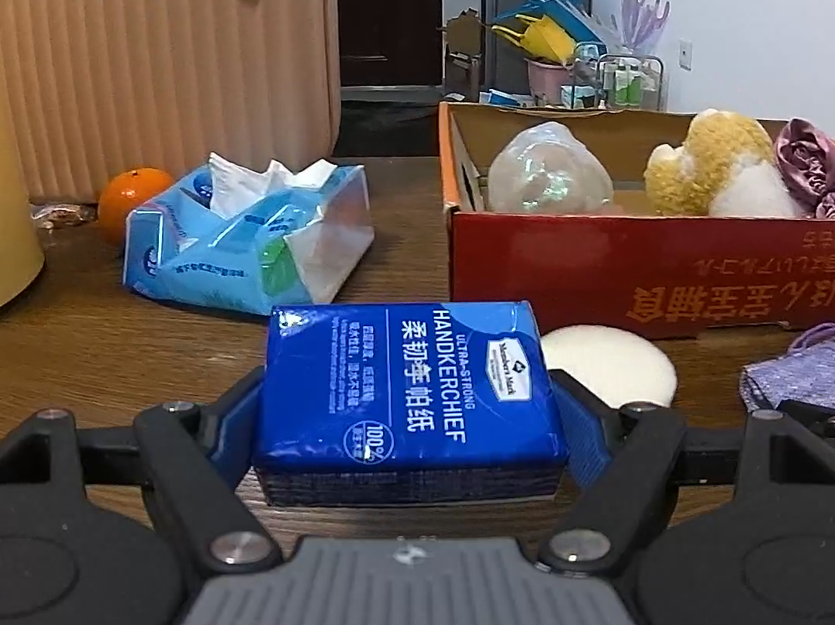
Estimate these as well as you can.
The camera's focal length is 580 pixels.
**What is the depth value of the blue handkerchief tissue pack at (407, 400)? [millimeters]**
130 millimeters

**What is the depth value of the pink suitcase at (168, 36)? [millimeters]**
377 millimeters

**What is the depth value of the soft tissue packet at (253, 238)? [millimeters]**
301 millimeters

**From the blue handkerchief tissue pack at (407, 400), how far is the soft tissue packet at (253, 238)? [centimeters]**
19.4 centimeters

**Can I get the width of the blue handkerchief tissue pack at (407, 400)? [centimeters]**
6.8 centimeters

